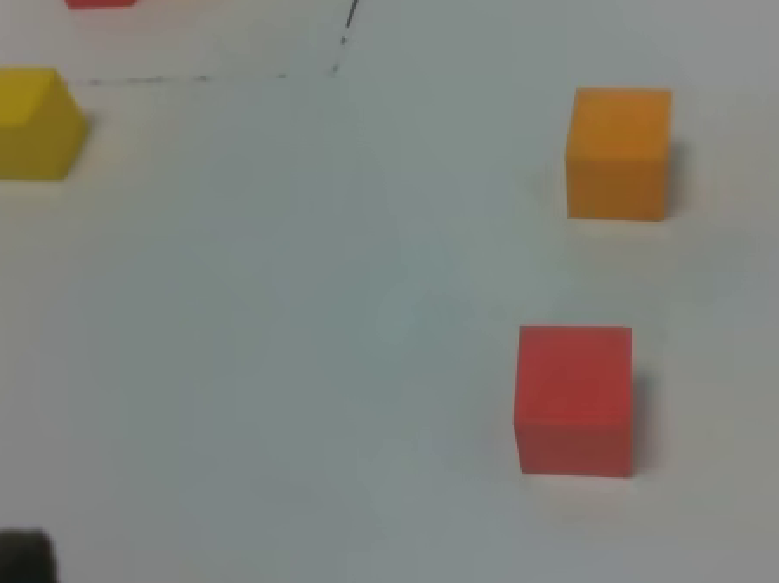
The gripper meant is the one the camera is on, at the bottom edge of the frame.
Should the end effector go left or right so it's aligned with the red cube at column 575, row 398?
Right
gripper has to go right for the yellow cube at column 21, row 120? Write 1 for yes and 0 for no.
0
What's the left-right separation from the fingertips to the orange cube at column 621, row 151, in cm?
Right 9.5 cm
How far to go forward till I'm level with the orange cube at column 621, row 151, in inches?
About 12.5 in
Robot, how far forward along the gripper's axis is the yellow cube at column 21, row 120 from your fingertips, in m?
About 0.400 m
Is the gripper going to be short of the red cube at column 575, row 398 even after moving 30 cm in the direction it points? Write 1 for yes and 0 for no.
0
